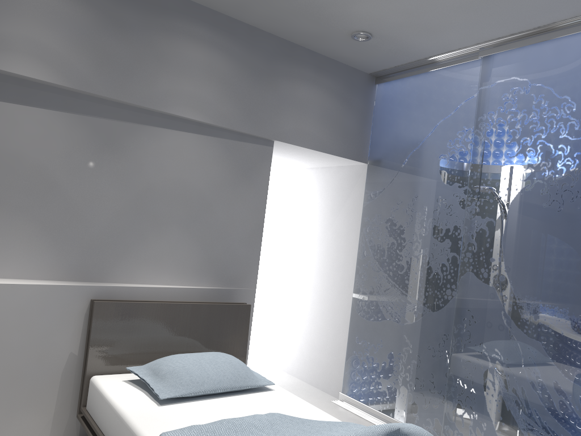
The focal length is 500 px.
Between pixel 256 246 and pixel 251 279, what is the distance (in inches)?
9.4

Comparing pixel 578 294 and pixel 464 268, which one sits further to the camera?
pixel 464 268

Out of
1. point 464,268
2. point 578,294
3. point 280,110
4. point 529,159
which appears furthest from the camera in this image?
point 280,110

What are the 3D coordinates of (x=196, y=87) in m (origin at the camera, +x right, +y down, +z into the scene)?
(-0.62, -0.85, 3.30)

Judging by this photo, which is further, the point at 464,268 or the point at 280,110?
the point at 280,110

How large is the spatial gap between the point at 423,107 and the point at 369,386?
7.19 feet

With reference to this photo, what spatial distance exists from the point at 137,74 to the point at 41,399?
194 cm

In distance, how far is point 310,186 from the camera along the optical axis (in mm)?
4905

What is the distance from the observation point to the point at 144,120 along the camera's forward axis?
10.4ft

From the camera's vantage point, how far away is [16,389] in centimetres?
265

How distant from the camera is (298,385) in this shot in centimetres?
449

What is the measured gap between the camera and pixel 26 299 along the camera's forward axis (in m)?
2.66

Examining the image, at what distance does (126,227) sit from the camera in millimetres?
3124

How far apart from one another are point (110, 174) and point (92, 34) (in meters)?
0.80

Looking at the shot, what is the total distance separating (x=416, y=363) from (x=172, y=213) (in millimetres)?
2005

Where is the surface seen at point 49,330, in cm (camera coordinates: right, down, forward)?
(-132, 61, 274)

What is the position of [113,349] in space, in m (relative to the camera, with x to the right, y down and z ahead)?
(-1.01, 0.75, 2.88)

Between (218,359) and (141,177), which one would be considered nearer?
(218,359)

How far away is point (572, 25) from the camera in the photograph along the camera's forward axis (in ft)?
9.64

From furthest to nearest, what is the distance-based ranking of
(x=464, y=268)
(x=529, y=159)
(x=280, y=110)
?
(x=280, y=110)
(x=464, y=268)
(x=529, y=159)

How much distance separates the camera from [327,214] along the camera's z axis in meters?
4.64

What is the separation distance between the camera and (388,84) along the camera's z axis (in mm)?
4157

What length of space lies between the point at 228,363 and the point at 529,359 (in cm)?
174
